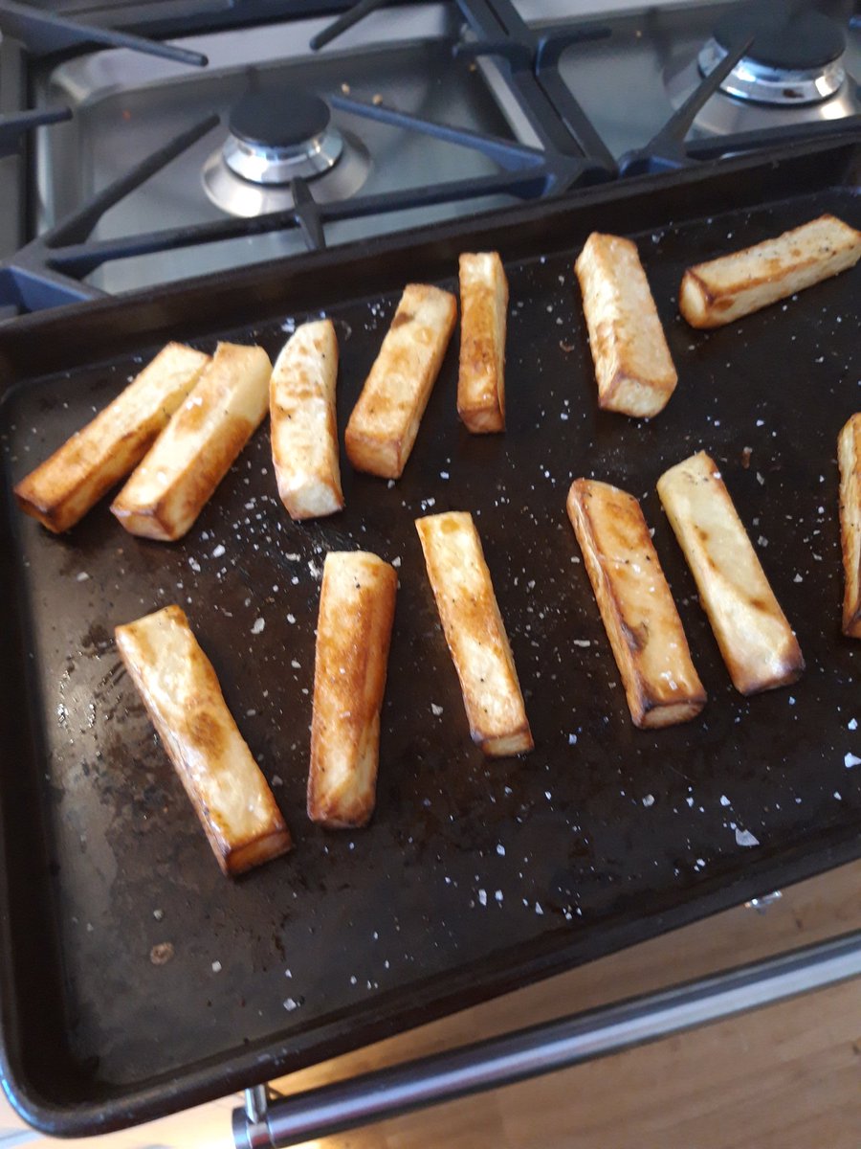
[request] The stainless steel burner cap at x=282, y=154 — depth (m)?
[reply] 0.61 metres
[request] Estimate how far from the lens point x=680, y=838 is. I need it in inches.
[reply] 19 inches
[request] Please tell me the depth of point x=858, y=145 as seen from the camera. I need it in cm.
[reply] 62 centimetres
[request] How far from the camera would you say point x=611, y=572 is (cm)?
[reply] 51 centimetres
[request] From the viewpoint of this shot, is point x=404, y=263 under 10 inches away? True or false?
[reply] false
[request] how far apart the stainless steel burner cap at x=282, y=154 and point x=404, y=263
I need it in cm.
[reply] 9 centimetres
